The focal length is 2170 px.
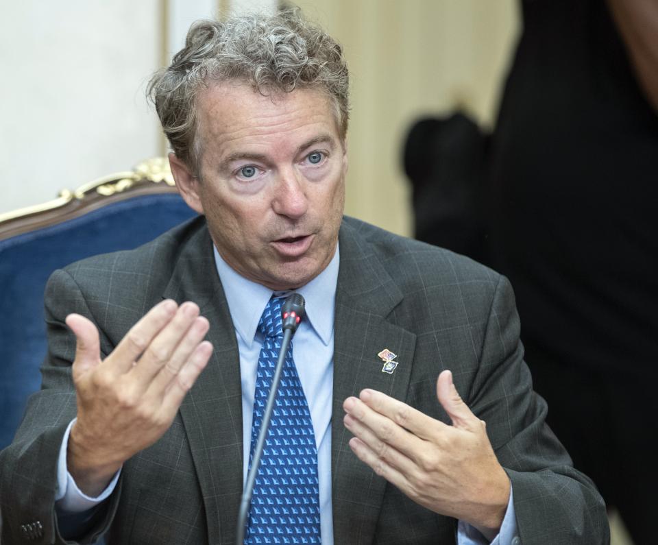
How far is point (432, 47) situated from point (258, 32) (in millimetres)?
5830

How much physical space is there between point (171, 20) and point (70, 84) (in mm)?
519

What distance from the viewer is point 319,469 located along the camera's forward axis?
4070 millimetres

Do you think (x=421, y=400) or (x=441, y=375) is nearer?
(x=441, y=375)

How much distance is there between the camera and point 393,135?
9.95 meters

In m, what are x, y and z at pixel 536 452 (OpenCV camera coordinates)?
(0.39, 0.34, 4.07)

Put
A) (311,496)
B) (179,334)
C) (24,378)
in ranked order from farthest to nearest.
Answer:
(24,378) > (311,496) > (179,334)

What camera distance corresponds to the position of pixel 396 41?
987 centimetres

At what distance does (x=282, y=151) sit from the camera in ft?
13.3

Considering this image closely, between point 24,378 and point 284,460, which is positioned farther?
point 24,378

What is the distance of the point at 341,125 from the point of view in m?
4.30

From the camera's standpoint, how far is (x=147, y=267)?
4.52 meters

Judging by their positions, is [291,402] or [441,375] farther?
[291,402]

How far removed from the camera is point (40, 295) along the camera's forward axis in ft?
16.0

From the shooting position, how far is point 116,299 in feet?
14.3

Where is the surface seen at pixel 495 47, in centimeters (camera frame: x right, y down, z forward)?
(78, -105, 1011)

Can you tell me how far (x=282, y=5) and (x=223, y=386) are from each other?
1.16 meters

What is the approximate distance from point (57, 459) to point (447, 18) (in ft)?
21.8

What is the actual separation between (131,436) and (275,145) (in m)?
0.84

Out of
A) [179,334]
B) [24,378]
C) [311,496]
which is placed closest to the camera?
[179,334]

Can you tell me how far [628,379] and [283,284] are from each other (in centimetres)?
163

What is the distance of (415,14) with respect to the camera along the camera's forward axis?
9.86m

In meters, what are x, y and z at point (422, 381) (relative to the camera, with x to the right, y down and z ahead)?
(0.18, 0.21, 4.22)
